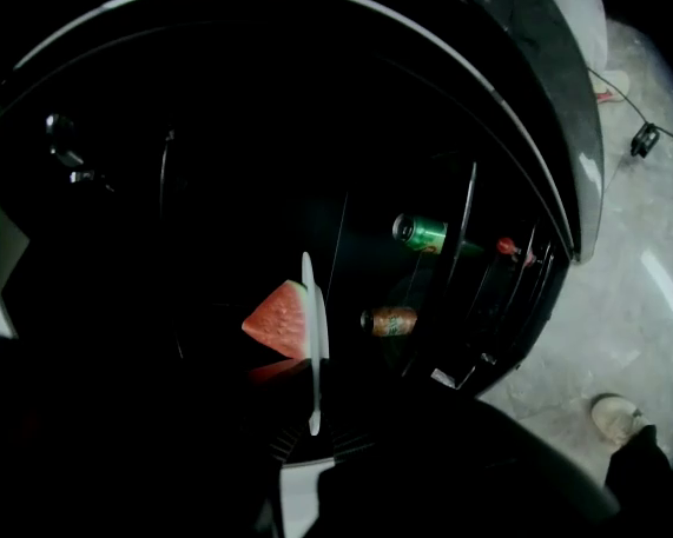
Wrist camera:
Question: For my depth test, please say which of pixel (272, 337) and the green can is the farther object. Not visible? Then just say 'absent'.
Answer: green can

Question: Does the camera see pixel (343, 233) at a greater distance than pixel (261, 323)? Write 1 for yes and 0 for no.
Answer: 1

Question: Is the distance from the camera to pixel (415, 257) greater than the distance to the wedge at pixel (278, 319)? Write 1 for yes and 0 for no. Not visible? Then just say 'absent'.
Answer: 1

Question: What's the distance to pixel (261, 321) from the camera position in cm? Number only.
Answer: 13.3

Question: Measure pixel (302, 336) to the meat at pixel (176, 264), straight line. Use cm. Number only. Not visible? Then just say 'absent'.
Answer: absent

